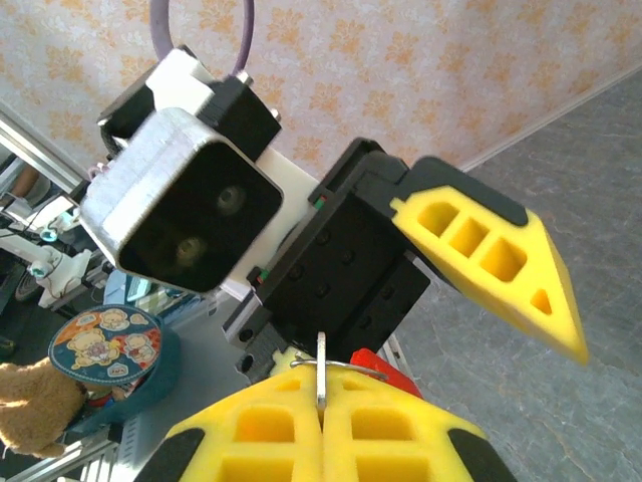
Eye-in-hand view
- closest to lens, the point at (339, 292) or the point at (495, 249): the point at (495, 249)
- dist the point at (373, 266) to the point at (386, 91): 57cm
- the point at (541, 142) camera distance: 65cm
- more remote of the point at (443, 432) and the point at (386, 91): the point at (386, 91)
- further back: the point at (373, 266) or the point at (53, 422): the point at (53, 422)
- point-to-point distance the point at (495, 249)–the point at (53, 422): 80cm
